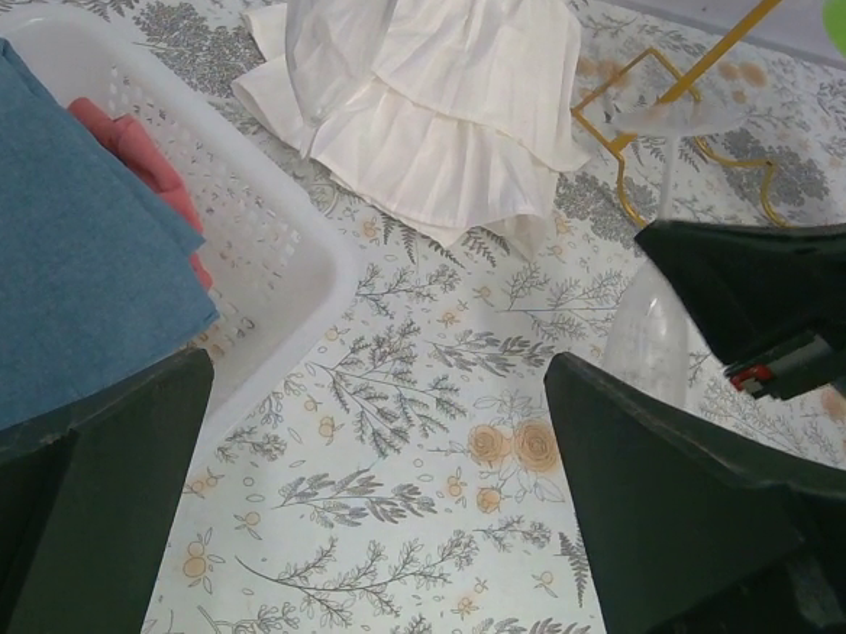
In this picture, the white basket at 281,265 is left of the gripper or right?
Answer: left
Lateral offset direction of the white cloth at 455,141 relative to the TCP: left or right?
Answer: right
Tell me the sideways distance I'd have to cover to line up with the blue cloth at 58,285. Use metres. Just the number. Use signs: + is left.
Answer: +0.17
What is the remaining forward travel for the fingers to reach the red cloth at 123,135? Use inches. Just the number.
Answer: 8
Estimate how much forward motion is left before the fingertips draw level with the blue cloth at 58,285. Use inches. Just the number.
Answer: 4
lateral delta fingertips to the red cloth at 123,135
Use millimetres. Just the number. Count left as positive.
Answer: +157
